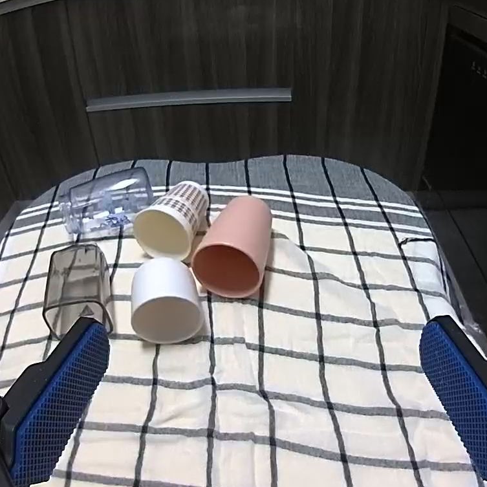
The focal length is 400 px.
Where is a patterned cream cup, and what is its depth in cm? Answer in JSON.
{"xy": [170, 218], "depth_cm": 42.7}
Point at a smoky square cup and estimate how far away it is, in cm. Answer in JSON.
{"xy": [77, 284], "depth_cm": 38.5}
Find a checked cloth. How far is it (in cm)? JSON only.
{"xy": [291, 411], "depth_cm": 30.7}
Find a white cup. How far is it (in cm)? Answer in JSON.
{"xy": [165, 299], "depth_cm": 33.5}
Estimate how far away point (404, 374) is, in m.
0.33
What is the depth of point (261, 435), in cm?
29.0
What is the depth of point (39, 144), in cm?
111.5
